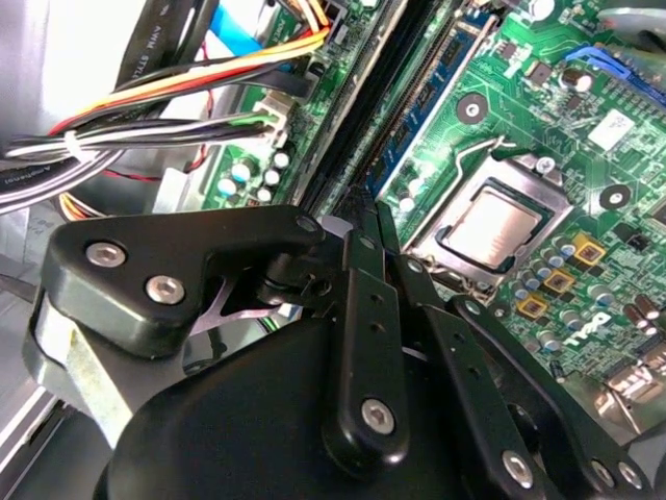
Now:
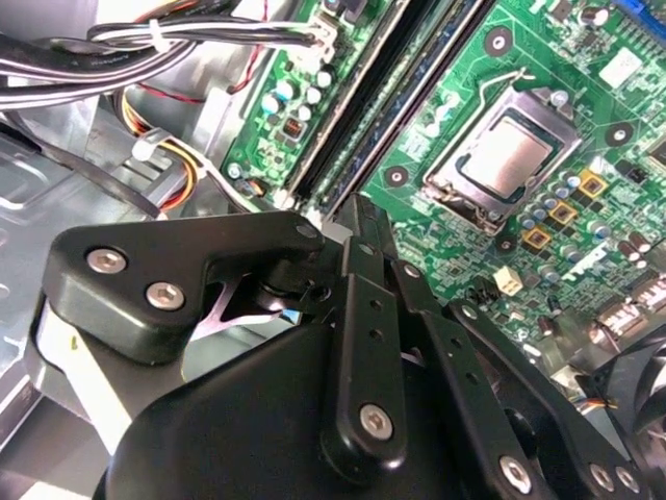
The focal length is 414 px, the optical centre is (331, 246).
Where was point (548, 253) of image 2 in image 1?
[547, 319]
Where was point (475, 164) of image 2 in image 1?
[457, 235]
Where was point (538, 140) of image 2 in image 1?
[525, 208]
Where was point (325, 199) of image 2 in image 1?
hidden
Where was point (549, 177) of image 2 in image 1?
[541, 245]
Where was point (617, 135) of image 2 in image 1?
[613, 199]
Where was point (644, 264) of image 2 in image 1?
[654, 330]
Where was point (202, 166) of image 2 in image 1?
hidden
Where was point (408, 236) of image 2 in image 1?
hidden
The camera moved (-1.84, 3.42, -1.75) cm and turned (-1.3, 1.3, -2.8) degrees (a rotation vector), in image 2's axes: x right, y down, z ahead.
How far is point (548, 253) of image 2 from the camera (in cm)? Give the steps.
Same point in image 1: (547, 319)
Lens distortion: small
With the camera's turn undone = (547, 319) rotated by (1.3, -1.3, 2.8) degrees = (531, 319)
Shift in y = 319 - 253 = 66 px
Pixels from centre = 319 - 246 = 73 px
Depth = (focal length * move down - pixels from centre * move ahead) / shift = (414 * 3.42 - 73 * (-1.75)) / 66 = (1415.88 - (-127.75)) / 66 = 1543.63 / 66 = 23.4 cm
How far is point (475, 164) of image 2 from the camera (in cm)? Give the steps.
Same point in image 1: (457, 235)
Lens distortion: small
With the camera's turn undone = (457, 235) rotated by (1.3, -1.3, 2.8) degrees = (448, 232)
Shift in y = 232 - 164 = 68 px
Pixels from centre = 232 - 246 = -14 px
Depth = (focal length * move down - pixels from centre * move ahead) / shift = (414 * 3.42 - (-14) * (-1.75)) / 68 = (1415.88 - 24.5) / 68 = 1391.38 / 68 = 20.5 cm
